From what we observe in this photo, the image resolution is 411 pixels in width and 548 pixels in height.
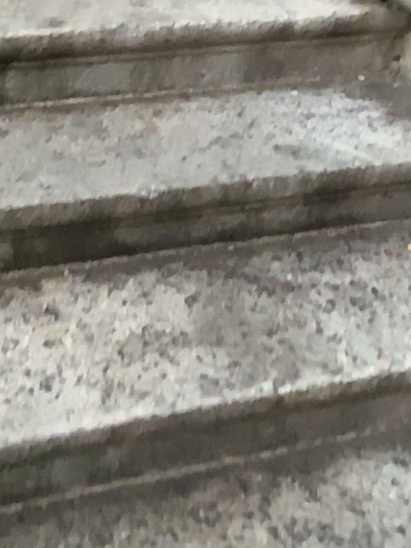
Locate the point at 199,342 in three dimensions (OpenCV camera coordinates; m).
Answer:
(-0.01, 0.09, 1.48)

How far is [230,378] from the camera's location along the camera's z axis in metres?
1.41

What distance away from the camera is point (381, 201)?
1.73 m

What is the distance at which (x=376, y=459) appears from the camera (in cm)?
151

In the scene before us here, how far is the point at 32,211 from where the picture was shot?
1.51m

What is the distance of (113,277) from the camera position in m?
1.61

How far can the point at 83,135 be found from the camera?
171 cm

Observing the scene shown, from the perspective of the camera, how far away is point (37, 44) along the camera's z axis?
1734mm

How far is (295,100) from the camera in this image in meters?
1.87

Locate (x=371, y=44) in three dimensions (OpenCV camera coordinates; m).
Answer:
(0.31, -0.42, 1.95)

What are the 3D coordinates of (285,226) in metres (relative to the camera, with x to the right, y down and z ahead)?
(0.13, -0.07, 1.69)

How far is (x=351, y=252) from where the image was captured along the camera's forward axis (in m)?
1.70
